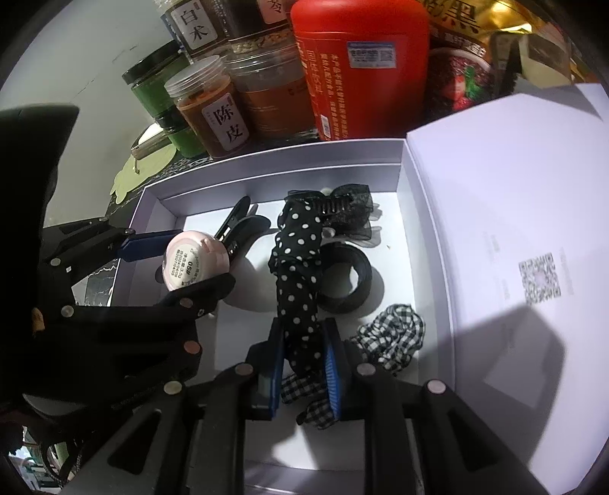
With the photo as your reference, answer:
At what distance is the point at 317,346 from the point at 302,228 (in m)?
0.063

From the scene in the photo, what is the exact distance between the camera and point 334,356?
8.3 centimetres

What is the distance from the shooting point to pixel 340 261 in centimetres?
16.4

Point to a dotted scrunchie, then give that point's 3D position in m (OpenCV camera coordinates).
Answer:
(297, 274), at (-0.003, 0.007, 0.118)

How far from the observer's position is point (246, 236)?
0.603 feet

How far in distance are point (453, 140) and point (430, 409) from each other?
140 millimetres

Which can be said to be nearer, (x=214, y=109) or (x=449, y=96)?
(x=449, y=96)

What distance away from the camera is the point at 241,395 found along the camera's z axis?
0.064m

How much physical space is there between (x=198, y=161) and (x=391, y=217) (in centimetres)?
24.4

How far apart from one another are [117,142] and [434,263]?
0.557 metres

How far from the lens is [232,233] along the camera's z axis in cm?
17.8

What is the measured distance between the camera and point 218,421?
4.9 centimetres

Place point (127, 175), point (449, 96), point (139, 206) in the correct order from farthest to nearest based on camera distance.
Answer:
point (127, 175), point (139, 206), point (449, 96)

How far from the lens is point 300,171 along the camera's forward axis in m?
0.169

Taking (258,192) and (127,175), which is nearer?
(258,192)

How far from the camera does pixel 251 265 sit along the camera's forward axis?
0.183m

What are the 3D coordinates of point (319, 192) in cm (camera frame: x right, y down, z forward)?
(1.2, -5.2, 17.0)

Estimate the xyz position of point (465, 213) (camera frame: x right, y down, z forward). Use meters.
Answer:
(0.081, -0.024, 0.095)
